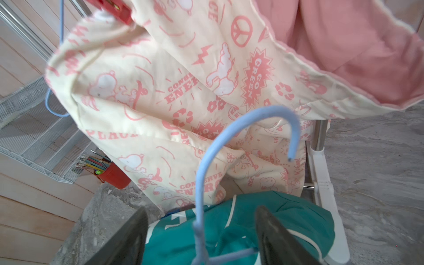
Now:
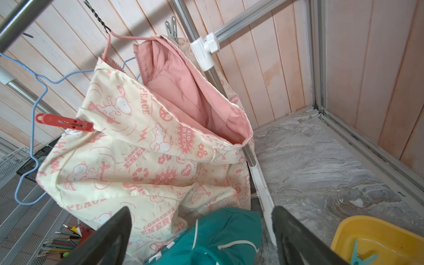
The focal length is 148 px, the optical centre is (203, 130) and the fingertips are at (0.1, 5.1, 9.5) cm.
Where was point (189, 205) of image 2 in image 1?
[231, 173]
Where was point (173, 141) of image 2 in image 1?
[238, 82]
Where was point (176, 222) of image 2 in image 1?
[215, 189]
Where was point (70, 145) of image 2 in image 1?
[95, 37]
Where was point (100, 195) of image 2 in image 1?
[131, 127]
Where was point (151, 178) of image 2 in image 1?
[194, 127]
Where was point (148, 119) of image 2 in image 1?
[215, 31]
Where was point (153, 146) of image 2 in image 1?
[211, 80]
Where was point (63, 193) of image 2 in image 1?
[82, 110]
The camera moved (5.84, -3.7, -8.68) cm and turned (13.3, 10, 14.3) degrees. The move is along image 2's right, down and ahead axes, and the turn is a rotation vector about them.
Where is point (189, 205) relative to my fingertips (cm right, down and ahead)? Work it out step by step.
Same point in image 1: (231, 173)
Lens distortion: small
With the camera's turn undone = (231, 173) rotated by (-13.3, -10, -14.3) degrees = (221, 206)
Shift in x = 221 - 189 = 32 px
Pixels from centre = 221 - 203 = 18 px
Depth = (focal length * move right - pixels from centre * move ahead) / shift = (148 * 5.84 - 18 * (-8.68)) / 32 = (864.32 - (-156.24)) / 32 = 1020.56 / 32 = 31.9 cm
Right of the camera ~ -3.1 cm
Down from the camera ~ 14.9 cm
From the fingertips = (right, down, depth) - fingertips = (-3.1, 14.9, 31.9) - (0.1, 5.1, 9.5) = (-3.2, 9.8, 22.4) cm
Between the fingers? no
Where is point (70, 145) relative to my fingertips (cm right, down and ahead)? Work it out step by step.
Same point in image 1: (95, 37)
Lens distortion: small, but non-square pixels can throw off triangulation
Depth by eye ~ 20.6 cm
Right of the camera ~ -18.5 cm
Down from the camera ~ 1.9 cm
From the fingertips = (right, down, depth) - fingertips = (-18.5, 1.9, 20.6) - (0.1, 5.1, 9.5) = (-18.6, -3.2, 11.1) cm
Between the fingers? no
